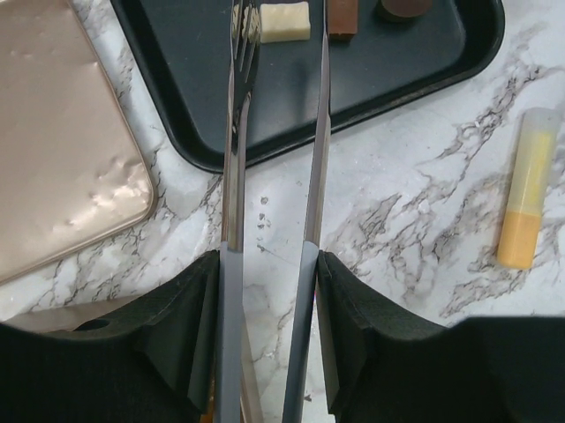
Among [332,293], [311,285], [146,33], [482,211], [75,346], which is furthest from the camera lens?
[482,211]

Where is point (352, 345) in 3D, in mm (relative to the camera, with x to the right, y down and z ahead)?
(14, 28, 73)

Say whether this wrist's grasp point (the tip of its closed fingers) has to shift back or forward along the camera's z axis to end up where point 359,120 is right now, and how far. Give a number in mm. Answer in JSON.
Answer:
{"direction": "forward", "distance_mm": 83}

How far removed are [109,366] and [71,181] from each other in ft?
0.78

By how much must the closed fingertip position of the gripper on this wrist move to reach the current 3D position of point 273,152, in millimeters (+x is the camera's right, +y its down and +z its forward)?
(-1, -61, 82)

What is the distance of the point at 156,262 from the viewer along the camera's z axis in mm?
257

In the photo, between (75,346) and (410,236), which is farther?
(410,236)

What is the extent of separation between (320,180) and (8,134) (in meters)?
0.24

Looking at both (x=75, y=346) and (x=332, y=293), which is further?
(x=332, y=293)

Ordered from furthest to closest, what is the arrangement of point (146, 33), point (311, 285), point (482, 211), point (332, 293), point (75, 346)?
point (482, 211), point (146, 33), point (311, 285), point (332, 293), point (75, 346)

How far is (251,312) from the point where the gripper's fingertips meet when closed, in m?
0.13

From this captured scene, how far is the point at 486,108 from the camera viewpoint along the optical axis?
0.26 metres

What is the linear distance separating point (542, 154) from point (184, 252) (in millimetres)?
269

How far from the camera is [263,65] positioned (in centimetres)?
25.0

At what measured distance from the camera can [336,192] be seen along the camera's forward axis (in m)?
0.26

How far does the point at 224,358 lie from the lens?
0.402 feet

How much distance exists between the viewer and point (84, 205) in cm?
24.9

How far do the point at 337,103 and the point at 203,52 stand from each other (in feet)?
0.34

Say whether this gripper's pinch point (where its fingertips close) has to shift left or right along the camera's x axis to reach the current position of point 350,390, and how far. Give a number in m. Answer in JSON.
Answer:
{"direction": "right", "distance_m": 0.021}

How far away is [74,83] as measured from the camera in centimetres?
24.4

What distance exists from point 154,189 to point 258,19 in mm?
142

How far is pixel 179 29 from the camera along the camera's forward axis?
0.25 m

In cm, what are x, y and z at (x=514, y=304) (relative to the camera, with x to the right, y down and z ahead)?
(17.9, 7.0, 26.8)

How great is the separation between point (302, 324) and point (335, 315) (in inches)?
1.33

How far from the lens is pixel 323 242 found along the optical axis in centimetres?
26.1

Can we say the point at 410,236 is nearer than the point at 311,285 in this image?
No

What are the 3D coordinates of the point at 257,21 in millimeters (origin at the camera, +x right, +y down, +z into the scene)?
(-13, -89, 157)
